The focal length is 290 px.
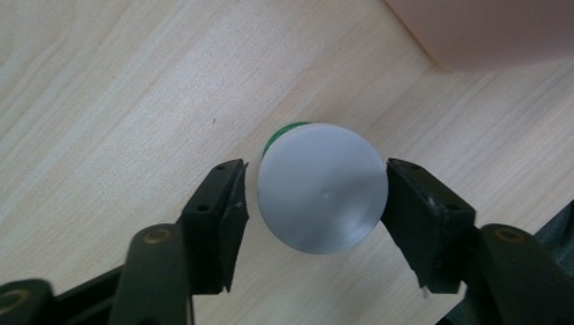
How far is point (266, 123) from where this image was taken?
13.9 cm

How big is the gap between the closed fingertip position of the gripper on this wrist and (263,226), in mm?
47

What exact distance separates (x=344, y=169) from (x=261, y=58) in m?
0.079

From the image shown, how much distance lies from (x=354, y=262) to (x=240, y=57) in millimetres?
117

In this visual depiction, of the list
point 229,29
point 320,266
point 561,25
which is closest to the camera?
point 561,25

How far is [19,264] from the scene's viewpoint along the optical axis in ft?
0.455

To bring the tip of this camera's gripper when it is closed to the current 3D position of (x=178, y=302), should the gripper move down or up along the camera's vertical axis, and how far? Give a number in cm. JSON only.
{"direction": "down", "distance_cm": 1.7}

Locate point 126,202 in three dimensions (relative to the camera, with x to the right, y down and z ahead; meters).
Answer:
(-0.076, 0.019, 0.138)

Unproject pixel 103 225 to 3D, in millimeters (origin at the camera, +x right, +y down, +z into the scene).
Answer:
(-88, 30, 139)

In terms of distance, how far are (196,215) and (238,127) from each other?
0.242ft

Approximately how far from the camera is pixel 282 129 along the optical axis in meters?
0.139

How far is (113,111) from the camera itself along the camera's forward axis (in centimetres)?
13.1

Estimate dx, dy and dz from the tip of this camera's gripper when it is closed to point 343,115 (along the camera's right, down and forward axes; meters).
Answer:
(0.017, -0.030, 0.028)

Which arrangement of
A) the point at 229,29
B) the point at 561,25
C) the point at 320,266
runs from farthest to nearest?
the point at 320,266 > the point at 229,29 > the point at 561,25

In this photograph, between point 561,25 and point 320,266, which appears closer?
point 561,25

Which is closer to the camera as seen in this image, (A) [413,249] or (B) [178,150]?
(A) [413,249]

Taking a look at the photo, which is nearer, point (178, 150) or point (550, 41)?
point (550, 41)

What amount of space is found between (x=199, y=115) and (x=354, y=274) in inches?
4.43

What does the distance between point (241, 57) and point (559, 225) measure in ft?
0.940

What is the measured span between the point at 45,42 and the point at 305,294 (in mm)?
168

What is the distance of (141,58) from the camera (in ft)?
0.422

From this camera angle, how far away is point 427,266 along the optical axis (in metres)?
0.075

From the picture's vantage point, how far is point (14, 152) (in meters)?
0.130

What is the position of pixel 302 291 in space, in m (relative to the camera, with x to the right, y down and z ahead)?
(0.008, 0.068, 0.155)

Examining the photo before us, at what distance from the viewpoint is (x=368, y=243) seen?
154 millimetres

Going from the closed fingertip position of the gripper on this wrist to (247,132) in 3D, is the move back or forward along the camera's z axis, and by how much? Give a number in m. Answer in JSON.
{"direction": "forward", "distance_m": 0.025}

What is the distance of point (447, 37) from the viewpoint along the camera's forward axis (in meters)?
0.116
